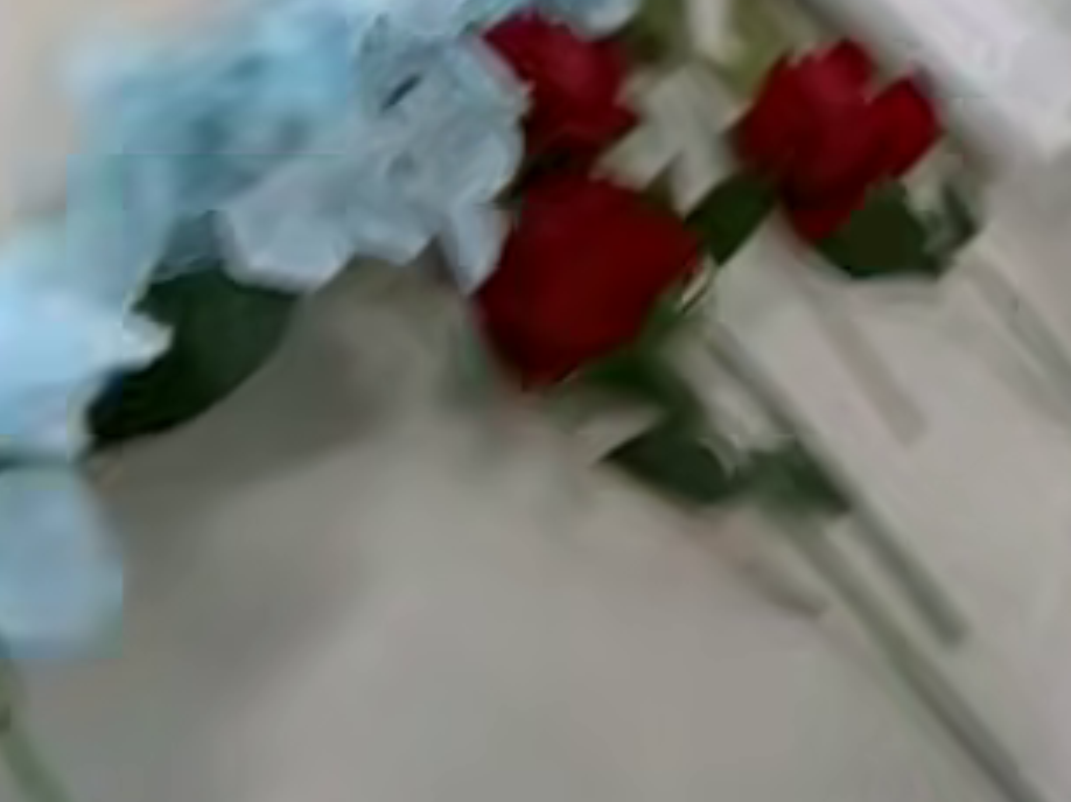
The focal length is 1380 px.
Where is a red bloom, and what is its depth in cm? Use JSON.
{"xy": [820, 134], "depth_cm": 61.1}
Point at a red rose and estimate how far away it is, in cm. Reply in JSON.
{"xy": [575, 274], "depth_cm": 47.3}
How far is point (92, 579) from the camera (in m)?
0.27
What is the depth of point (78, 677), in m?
0.38
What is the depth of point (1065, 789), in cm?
52.7
